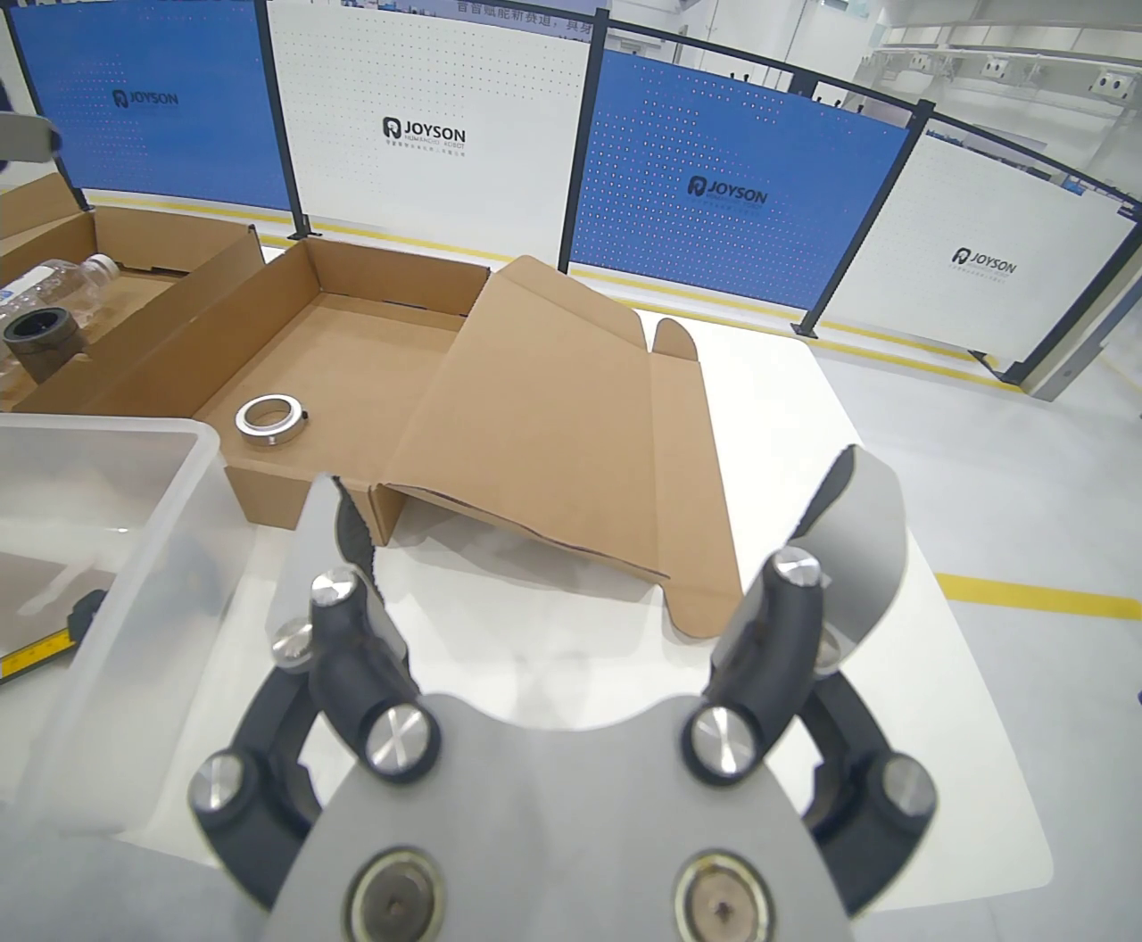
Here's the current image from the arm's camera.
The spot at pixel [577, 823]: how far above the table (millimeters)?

210 mm

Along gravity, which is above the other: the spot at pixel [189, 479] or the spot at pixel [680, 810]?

the spot at pixel [680, 810]

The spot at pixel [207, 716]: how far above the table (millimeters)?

0 mm

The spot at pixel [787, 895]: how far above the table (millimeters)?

216 mm

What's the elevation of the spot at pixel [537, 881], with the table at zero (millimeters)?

211 mm

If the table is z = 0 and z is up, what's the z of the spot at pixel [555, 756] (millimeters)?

209 mm

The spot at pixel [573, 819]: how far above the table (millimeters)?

210 mm

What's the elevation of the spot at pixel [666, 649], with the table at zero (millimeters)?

0 mm

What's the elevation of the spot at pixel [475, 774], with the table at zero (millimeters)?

208 mm

